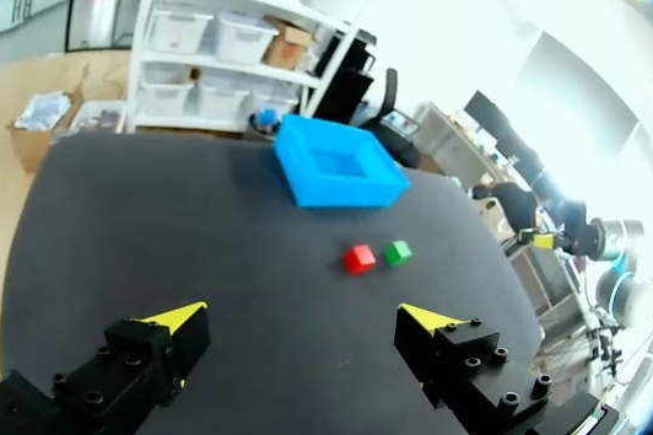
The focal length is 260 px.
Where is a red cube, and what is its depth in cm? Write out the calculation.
Pixel: (360, 261)
Endpoints: (345, 266), (373, 252)
Apparent span = sqrt((373 - 345)^2 + (266 - 252)^2) = 31 px
Actual span: about 4.5 cm
Depth = focal length * actual span / apparent span = 260 * 4.5 / 31 = 37.7 cm
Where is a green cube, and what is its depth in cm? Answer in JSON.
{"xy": [398, 252], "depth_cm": 40.1}
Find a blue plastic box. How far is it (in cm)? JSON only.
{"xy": [335, 164], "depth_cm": 54.1}
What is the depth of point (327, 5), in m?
1.082
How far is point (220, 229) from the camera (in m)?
0.324
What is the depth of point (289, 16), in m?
1.414
